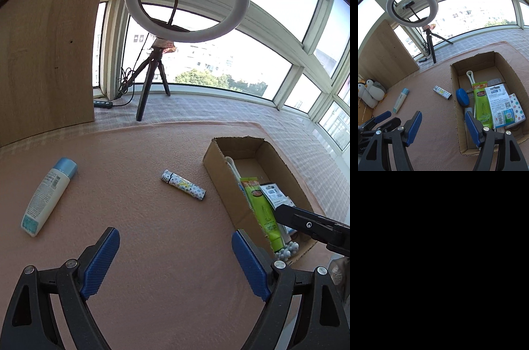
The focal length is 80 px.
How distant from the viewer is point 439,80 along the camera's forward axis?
0.341 m

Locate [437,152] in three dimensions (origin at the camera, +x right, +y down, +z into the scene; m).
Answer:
(-0.017, 0.195, 0.178)

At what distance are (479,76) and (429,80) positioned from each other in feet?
0.728

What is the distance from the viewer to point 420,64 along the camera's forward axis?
0.525 metres

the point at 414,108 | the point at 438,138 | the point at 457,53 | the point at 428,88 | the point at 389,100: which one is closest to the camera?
the point at 438,138

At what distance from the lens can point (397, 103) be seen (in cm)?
35.7

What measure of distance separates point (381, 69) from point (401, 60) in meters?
0.196

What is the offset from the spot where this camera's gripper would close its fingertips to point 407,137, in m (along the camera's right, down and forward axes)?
(-0.036, 0.005, -0.065)

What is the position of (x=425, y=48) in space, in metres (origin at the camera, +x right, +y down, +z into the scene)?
(-0.112, -0.235, 0.470)

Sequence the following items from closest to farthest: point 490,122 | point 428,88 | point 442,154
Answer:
1. point 490,122
2. point 442,154
3. point 428,88

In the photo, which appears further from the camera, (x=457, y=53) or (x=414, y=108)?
(x=457, y=53)

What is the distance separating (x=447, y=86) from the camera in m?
0.306

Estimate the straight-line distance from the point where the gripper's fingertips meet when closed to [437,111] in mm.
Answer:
143

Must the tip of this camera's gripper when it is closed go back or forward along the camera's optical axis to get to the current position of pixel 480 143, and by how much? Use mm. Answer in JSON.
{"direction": "back", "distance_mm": 71}

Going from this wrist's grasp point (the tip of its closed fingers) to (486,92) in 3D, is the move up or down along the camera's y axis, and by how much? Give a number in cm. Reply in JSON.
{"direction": "up", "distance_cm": 2.8}

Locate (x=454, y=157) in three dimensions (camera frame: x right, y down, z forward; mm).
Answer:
(29, 192, 152)

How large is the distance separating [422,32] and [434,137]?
22.52 inches

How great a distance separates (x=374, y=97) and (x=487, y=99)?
0.733 m

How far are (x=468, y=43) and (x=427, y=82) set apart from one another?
0.327 meters

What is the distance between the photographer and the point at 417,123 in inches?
3.60

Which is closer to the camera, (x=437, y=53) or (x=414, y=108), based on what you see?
(x=414, y=108)

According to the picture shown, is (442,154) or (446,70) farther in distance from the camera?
(446,70)

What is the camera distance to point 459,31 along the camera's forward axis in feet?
1.566

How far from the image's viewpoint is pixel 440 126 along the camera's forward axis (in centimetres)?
22.6

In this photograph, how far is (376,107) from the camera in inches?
21.59

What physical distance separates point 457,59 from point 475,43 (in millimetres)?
174

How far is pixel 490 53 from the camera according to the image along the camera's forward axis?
223 millimetres
